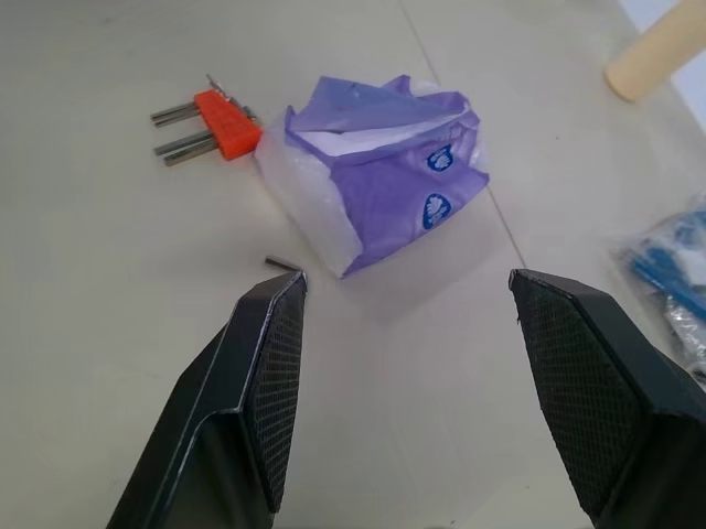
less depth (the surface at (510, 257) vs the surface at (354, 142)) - the surface at (354, 142)
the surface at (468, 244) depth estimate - 309 mm
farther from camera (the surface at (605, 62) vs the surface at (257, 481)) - the surface at (605, 62)
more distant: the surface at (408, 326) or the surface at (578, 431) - the surface at (408, 326)
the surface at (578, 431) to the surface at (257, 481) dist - 52 mm
